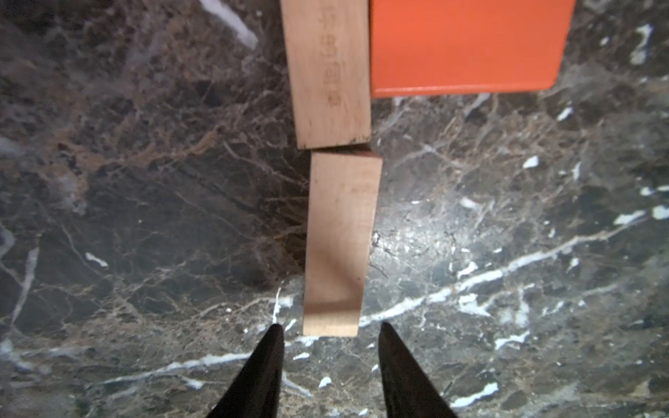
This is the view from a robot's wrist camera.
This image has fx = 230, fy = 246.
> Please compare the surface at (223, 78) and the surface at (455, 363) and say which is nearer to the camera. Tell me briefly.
The surface at (223, 78).
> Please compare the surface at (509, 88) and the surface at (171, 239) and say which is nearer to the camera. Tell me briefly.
The surface at (509, 88).
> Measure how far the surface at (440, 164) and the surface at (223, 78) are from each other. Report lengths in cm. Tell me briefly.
Looks like 8.9cm.
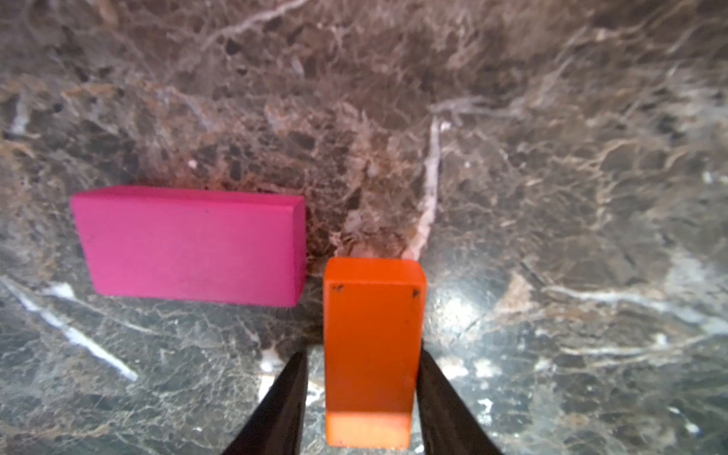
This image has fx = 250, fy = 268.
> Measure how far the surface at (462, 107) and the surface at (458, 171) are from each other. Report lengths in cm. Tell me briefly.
Looks like 1.7cm.
